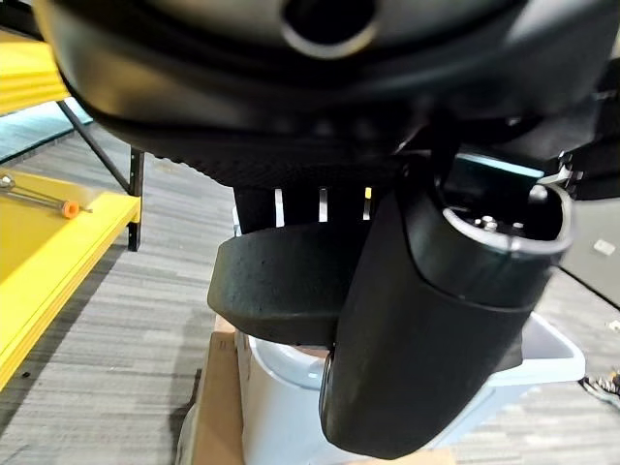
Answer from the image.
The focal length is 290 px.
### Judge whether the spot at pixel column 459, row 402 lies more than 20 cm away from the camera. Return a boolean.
False

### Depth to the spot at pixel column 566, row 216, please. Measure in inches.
That's 2.4 in.

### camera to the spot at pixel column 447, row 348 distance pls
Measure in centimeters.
Around 6.2 cm.

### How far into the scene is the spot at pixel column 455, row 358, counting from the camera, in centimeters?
Roughly 6.4 cm from the viewpoint.

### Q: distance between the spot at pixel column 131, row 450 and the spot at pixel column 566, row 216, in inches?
Around 30.9 in.

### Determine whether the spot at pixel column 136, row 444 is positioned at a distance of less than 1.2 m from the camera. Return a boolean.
True

